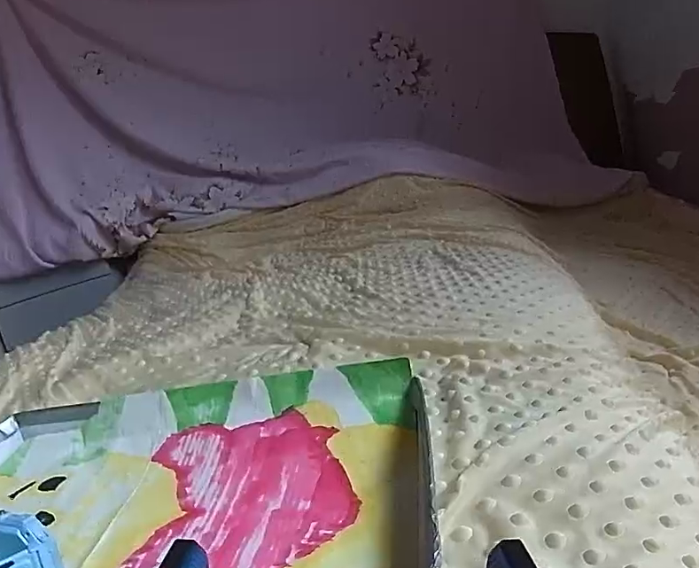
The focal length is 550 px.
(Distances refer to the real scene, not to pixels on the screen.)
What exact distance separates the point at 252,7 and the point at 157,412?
4.960 feet

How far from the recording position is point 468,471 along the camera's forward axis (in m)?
0.273

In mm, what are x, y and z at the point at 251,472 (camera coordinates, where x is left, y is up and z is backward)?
(61, -115, -318)

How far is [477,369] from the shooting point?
0.407 meters

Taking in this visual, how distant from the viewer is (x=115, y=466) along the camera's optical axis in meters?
0.346

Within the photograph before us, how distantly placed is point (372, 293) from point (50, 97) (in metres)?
1.360

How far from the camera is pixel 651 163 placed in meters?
1.419

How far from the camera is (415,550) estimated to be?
0.737ft

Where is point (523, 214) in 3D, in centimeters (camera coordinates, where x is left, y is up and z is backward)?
(-38.3, 16.6, -117.5)

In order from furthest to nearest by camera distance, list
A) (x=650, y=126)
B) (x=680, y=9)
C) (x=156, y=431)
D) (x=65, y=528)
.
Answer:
(x=650, y=126)
(x=680, y=9)
(x=156, y=431)
(x=65, y=528)

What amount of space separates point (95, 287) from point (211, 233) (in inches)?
14.29

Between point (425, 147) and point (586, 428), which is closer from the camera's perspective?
point (586, 428)

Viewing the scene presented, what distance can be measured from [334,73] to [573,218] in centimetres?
80.9

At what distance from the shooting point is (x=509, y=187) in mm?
1230

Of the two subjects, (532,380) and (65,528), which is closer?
(65,528)

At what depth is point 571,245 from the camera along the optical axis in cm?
98.1

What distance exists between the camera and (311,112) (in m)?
1.532

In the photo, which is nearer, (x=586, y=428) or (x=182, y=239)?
(x=586, y=428)

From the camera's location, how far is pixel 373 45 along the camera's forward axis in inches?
59.99

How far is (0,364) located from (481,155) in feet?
4.300

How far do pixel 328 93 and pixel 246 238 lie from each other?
58.5cm

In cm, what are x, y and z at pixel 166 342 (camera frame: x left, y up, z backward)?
(20.1, -5.9, -57.5)

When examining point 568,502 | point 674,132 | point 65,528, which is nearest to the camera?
point 568,502
